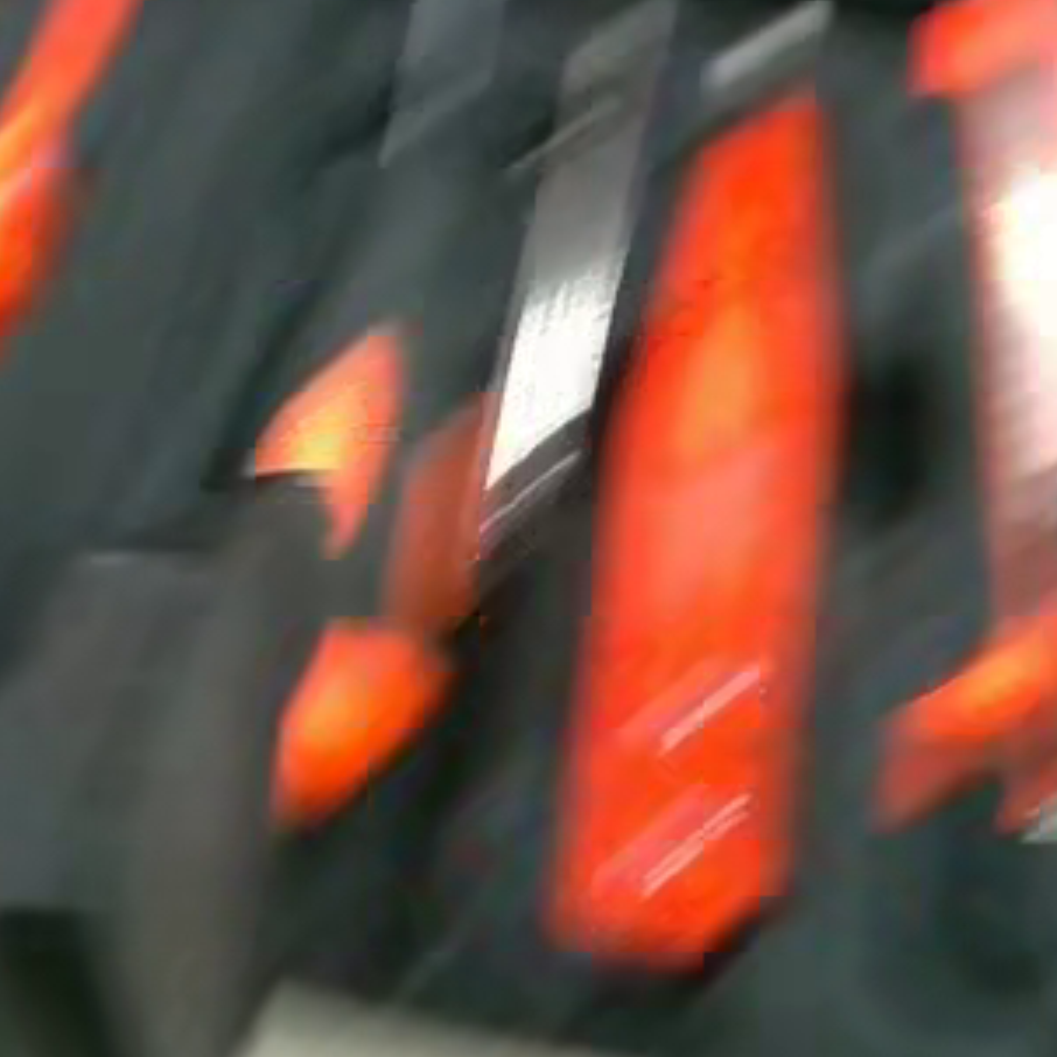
The orange-handled tools located at (698, 516) — depth? Give it in centimetres. Roughly is fine. Write numbers in words.
fifteen centimetres
